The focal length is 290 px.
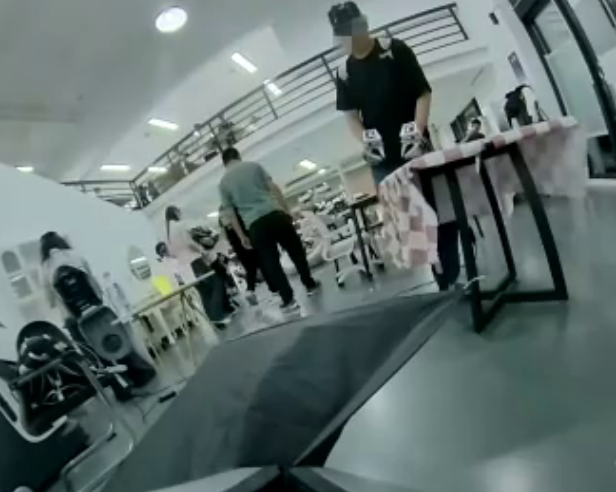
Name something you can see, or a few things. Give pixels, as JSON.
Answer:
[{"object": "canopy", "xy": [293, 382]}]

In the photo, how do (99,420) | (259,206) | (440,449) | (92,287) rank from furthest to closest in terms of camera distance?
1. (259,206)
2. (92,287)
3. (99,420)
4. (440,449)

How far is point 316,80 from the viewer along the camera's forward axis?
545.4 cm

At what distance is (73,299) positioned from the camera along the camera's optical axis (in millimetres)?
1854

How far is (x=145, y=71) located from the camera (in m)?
5.684

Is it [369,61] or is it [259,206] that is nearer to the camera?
[369,61]

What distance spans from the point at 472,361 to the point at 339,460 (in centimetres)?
63.5

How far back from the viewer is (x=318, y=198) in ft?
18.631

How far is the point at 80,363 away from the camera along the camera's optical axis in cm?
103.1

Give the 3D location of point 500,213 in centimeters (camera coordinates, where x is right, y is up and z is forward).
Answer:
(104.3, 21.9, 145.8)

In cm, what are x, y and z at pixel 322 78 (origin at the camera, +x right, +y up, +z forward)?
(29.4, 323.2, 545.4)

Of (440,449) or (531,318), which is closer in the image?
(440,449)

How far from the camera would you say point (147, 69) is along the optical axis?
5653 mm

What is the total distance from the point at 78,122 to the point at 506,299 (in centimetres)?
865.9

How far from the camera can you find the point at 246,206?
275.6 centimetres

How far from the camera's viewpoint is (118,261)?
3.621m

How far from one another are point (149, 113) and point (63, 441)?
7.844 m

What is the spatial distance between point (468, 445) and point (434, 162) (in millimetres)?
893
